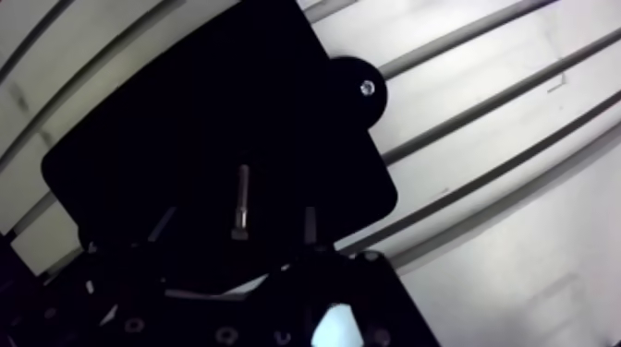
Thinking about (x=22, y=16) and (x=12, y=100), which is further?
(x=12, y=100)

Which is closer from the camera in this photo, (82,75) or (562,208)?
(82,75)

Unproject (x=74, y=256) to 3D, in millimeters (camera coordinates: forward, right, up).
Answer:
(250, -198, -62)

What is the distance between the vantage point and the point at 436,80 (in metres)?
0.20

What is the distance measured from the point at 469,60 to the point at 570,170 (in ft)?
0.41

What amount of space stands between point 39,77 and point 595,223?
460 mm

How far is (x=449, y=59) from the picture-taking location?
0.637ft

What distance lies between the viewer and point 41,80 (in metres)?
0.18

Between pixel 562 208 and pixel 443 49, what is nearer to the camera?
pixel 443 49

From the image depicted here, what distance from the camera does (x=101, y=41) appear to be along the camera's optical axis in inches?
7.06

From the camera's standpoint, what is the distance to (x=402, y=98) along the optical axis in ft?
0.67

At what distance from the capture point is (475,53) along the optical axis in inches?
7.58

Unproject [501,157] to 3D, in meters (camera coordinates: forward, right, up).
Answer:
(0.221, 0.136, 0.018)

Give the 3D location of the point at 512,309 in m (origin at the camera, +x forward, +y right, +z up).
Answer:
(0.271, 0.189, -0.117)

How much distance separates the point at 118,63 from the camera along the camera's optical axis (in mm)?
186

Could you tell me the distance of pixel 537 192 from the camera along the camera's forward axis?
0.22m

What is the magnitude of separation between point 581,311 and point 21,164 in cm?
55.4

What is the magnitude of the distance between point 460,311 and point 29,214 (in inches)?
14.92

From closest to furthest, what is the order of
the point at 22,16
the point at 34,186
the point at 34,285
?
1. the point at 22,16
2. the point at 34,186
3. the point at 34,285

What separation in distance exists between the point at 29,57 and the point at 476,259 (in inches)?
14.12

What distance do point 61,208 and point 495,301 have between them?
36.7cm

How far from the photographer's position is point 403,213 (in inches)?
9.29

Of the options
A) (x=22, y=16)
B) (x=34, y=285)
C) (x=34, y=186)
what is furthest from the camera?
(x=34, y=285)
